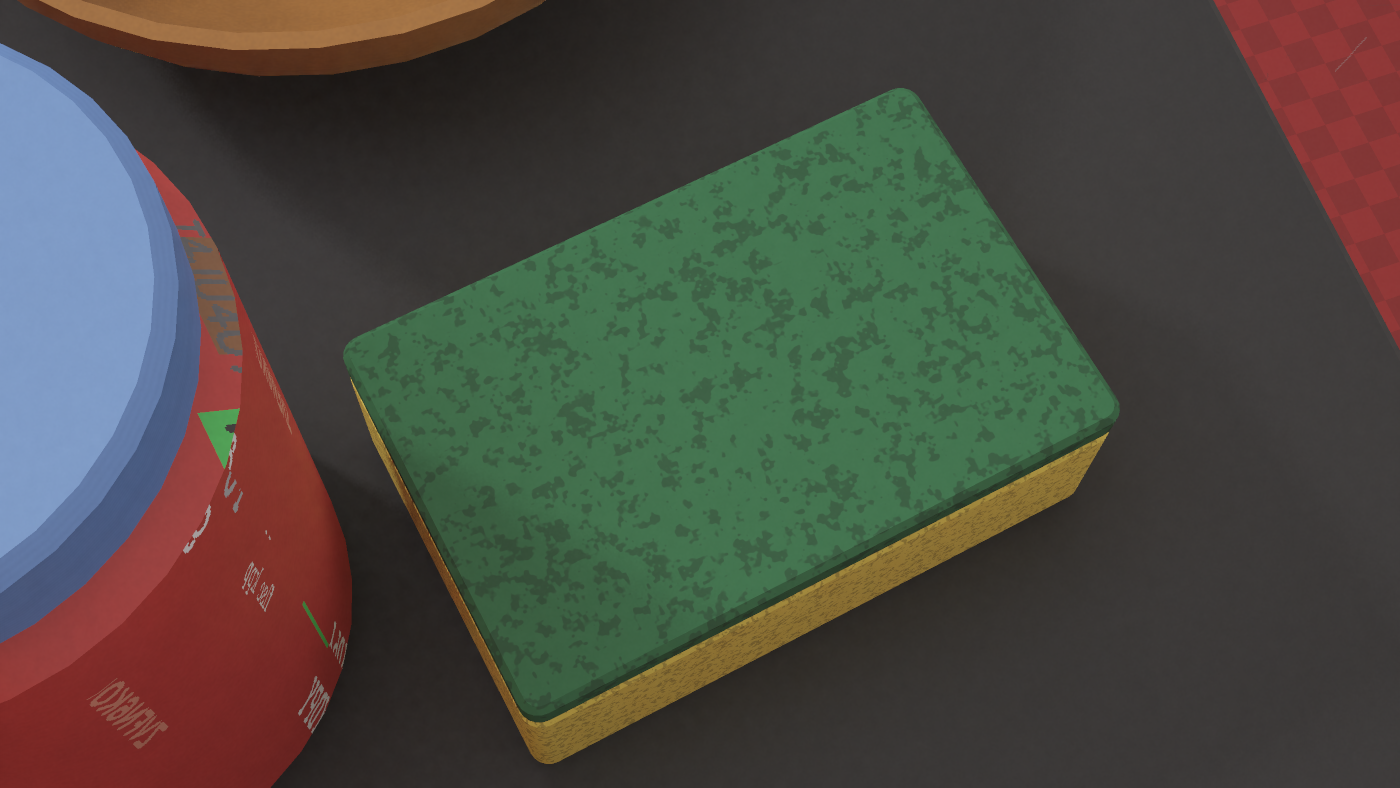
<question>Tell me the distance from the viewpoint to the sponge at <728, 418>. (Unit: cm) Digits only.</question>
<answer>28.2</answer>
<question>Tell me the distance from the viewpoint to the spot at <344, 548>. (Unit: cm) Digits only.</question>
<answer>29.9</answer>
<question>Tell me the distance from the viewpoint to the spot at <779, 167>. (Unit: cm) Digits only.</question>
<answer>29.8</answer>
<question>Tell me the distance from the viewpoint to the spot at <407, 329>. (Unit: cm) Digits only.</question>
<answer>28.6</answer>
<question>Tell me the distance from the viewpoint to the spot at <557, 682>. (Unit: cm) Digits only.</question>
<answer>26.7</answer>
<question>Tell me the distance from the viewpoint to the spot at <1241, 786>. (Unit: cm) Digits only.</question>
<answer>29.8</answer>
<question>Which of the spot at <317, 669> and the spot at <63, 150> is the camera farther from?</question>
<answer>spot at <317, 669></answer>
